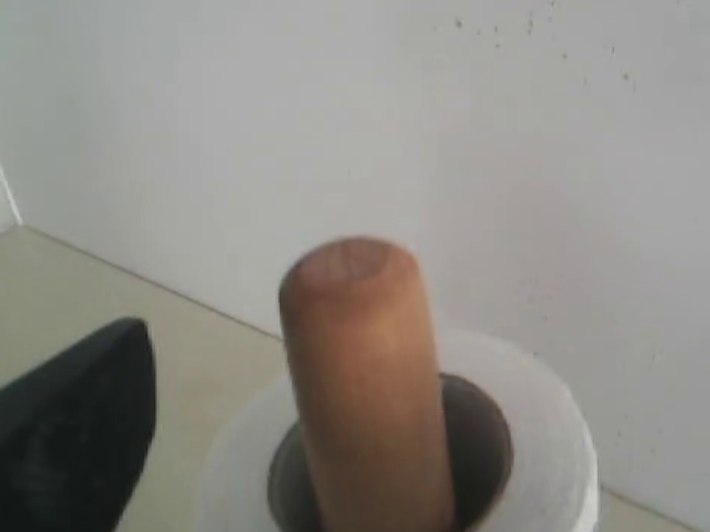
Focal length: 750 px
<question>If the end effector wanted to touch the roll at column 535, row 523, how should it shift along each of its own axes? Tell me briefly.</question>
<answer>The fingertips need to go 1 centimetre to the right, 4 centimetres down and 1 centimetre forward.</answer>
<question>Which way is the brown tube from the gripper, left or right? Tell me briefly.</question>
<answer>Left for the brown tube.</answer>
